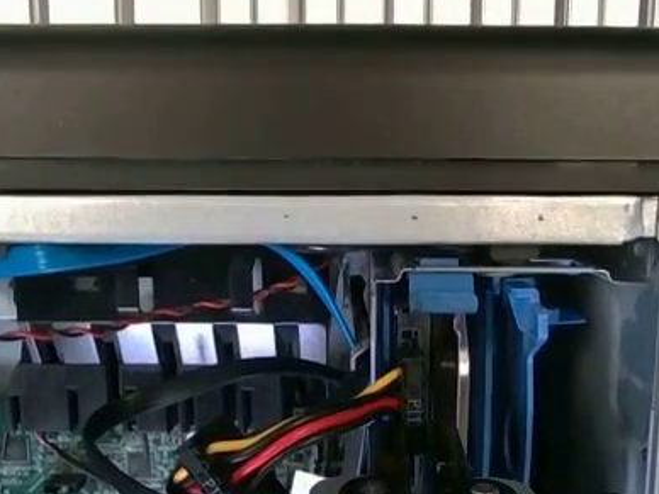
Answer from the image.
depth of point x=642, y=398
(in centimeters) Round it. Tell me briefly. Point x=642, y=398 lies at roughly 17 cm from the camera.
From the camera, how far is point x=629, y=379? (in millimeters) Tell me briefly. The range from the camera to point x=629, y=379 is 183 mm.
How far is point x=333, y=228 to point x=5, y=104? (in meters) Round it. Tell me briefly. From point x=333, y=228 to point x=5, y=104 it is 0.08 m.
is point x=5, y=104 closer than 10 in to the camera yes
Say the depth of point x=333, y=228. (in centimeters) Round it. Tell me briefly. From where the picture was taken, point x=333, y=228 is about 15 cm away.
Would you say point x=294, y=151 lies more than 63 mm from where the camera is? yes
